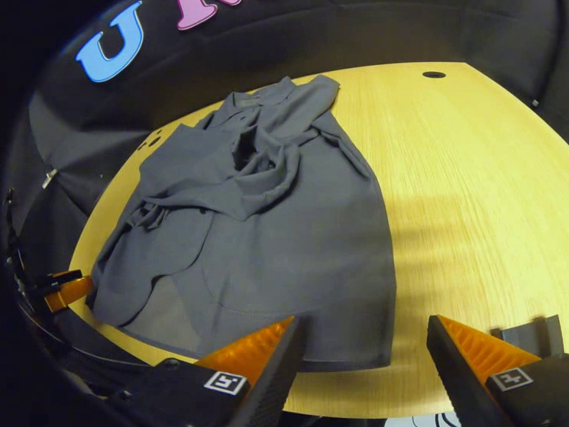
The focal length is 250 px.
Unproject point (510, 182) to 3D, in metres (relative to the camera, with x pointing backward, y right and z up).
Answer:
(-0.189, 0.249, 0.045)

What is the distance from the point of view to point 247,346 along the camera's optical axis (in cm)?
11.2

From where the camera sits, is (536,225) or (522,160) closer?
(536,225)

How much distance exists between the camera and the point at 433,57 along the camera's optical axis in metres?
0.48

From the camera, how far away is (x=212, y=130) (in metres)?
0.56

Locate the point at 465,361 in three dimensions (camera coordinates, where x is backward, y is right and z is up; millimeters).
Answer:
(-65, 70, -74)

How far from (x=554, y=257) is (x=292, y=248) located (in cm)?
26.7

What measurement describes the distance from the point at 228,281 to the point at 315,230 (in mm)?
114

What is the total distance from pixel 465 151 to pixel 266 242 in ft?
0.92

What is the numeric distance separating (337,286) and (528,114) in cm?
46.1

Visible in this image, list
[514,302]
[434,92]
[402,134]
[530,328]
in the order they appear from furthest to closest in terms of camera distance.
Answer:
[434,92], [402,134], [514,302], [530,328]

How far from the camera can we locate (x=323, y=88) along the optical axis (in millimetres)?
421

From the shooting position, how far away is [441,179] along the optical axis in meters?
0.23

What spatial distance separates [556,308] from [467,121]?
13.01 inches

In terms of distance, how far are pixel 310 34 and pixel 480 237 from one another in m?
0.66

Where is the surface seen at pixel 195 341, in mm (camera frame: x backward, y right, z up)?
(-222, -108, -149)

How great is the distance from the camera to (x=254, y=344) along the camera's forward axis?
0.12 meters

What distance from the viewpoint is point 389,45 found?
48.2 centimetres

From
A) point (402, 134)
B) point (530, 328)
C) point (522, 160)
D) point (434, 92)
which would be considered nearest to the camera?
point (530, 328)

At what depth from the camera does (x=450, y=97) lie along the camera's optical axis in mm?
342

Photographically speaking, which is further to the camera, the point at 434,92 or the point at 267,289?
the point at 434,92

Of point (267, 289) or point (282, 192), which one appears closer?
point (267, 289)

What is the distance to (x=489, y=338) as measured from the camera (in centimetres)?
7.5
